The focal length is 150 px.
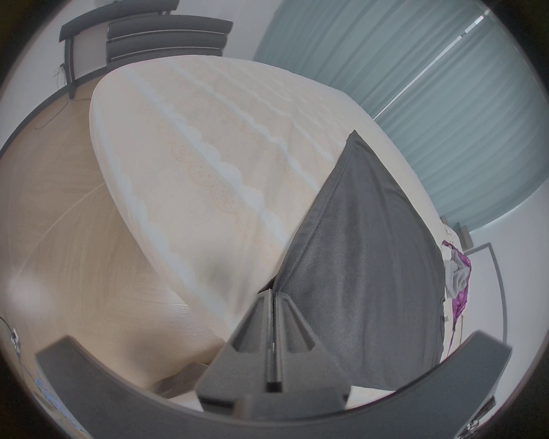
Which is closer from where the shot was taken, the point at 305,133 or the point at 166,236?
the point at 166,236

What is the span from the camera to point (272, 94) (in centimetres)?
23.2

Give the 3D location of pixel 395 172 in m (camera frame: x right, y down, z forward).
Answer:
(0.420, -0.164, 0.412)

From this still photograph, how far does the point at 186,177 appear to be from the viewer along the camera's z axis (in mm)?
103

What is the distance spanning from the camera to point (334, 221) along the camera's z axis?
147mm

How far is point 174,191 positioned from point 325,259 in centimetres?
13.4

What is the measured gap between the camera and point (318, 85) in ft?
1.721

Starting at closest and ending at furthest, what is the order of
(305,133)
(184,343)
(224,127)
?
1. (224,127)
2. (305,133)
3. (184,343)

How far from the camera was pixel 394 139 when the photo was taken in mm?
1057

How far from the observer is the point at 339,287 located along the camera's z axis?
118 millimetres

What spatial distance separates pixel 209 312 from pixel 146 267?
46.3 cm

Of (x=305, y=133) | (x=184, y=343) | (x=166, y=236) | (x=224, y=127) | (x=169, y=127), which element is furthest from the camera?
(x=184, y=343)

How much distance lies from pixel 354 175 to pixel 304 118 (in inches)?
5.43

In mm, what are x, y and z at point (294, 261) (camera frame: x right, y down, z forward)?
(15, 33, 111)

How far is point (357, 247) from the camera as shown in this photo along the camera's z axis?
0.476 feet

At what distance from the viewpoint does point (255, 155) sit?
0.458ft

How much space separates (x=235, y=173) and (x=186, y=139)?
58mm

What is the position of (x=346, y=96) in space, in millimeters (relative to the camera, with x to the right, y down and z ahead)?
(546, -923, 839)

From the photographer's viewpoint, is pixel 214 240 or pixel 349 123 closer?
pixel 214 240

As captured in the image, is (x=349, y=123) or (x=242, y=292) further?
(x=349, y=123)

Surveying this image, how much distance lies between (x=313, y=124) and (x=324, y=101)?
26.8 cm

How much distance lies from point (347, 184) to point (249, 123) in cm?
14.9

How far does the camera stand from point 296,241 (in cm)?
12.0
